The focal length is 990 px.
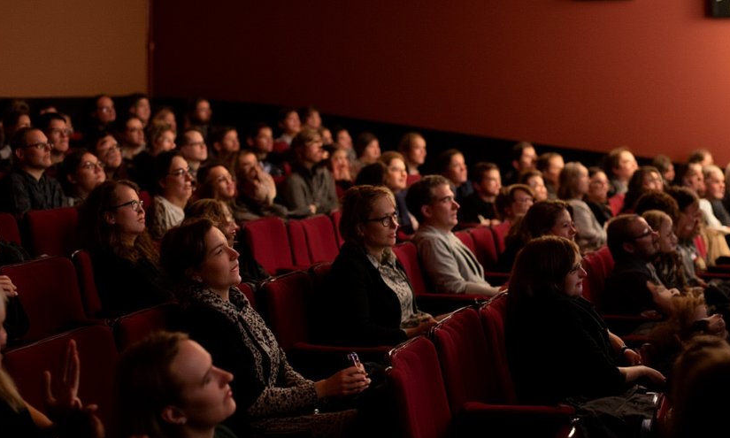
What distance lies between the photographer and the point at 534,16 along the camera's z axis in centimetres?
849

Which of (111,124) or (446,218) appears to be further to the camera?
(111,124)

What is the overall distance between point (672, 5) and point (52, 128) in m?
5.01

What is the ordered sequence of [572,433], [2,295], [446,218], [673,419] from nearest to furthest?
[673,419] < [2,295] < [572,433] < [446,218]

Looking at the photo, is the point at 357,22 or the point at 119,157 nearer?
the point at 119,157

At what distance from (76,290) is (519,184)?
2863 mm

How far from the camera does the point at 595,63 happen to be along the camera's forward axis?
835 cm

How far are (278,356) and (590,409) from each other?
2.87ft

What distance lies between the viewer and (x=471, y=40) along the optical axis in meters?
8.74

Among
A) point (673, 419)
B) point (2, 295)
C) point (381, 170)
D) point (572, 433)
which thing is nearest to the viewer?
point (673, 419)

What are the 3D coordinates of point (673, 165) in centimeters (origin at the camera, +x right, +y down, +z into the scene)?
(258, -44, 819)

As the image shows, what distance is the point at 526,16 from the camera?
852cm

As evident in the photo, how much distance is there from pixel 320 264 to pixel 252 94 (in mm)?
6148

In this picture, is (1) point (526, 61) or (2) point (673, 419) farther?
(1) point (526, 61)

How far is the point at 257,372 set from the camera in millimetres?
2671

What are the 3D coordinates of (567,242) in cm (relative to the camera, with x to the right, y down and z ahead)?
(61, 7, 299)

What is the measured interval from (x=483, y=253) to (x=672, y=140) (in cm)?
386

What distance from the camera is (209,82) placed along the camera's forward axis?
382 inches

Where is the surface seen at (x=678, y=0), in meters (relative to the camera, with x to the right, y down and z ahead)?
(2.58, -1.80, 8.07)

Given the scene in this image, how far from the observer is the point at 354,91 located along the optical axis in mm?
9231

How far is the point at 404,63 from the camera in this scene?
8999 millimetres

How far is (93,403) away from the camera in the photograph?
2.48 metres

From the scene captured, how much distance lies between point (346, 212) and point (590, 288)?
45.6 inches
